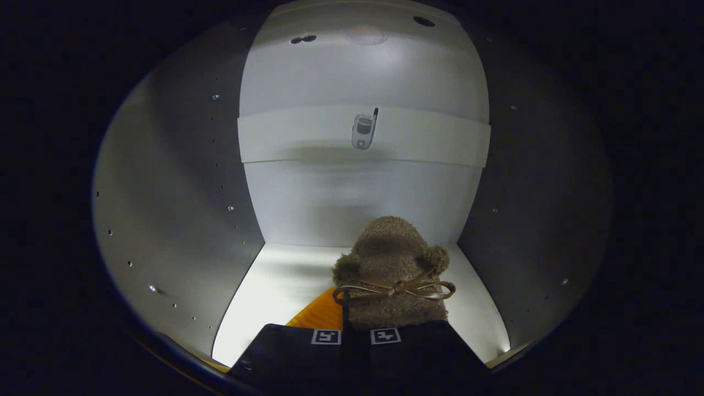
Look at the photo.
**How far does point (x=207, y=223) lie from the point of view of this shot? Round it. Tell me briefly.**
In this image, the depth of point (x=207, y=223) is roughly 14 cm.

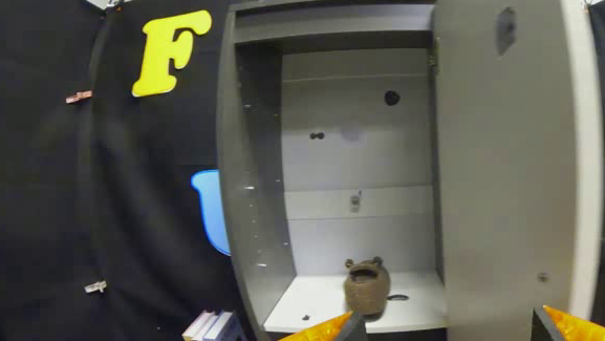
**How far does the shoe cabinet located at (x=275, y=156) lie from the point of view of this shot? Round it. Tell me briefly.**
In this image, the depth of the shoe cabinet located at (x=275, y=156) is roughly 76 cm.

